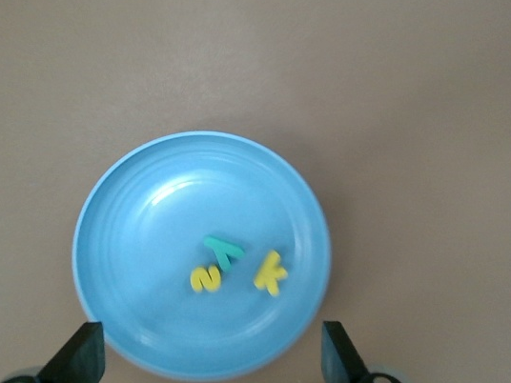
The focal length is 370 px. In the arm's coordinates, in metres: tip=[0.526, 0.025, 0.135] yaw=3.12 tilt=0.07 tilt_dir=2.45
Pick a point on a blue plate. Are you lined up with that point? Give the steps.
Blue plate: pixel (158, 214)
Where the gripper would land: (215, 246)
Error right in the picture ≈ -0.045 m
Error up in the picture ≈ 0.025 m
Picture right, in the arm's axes = (cos(yaw), sin(yaw)) = (cos(3.12), sin(3.12)) = (-1.000, 0.022)
Picture up, in the arm's axes = (-sin(yaw), cos(yaw)) = (-0.022, -1.000)
Move = error right * picture right + error up * picture up = -0.045 * (-1.000, 0.022) + 0.025 * (-0.022, -1.000) = (0.044, -0.026) m
New position = tip + move = (0.526, 0.025) + (0.044, -0.026) = (0.570, -0.001) m
Length of the move = sqrt(0.044^2 + (-0.026)^2) = 0.051 m
Lined up (within 0.02 m)? 0.051 >= 0.02, so no
